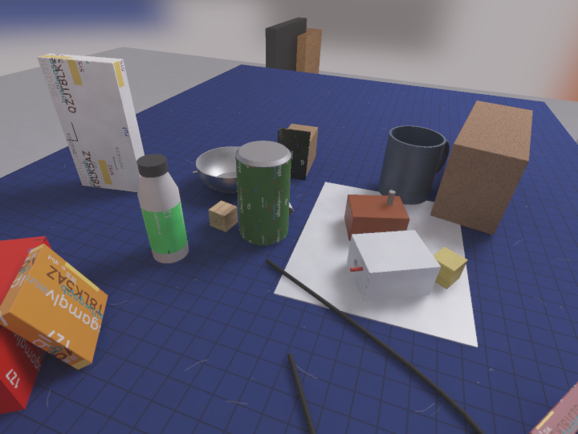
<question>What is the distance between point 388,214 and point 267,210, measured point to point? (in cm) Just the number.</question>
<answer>15.9</answer>
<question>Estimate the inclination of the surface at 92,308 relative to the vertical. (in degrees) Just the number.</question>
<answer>25</answer>
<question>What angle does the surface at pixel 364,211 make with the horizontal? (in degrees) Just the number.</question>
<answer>0</answer>
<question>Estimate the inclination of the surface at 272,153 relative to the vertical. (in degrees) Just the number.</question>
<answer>90</answer>
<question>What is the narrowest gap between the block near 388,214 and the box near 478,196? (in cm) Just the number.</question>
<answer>5.9</answer>
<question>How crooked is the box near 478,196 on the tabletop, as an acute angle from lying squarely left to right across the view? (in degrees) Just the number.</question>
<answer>59</answer>
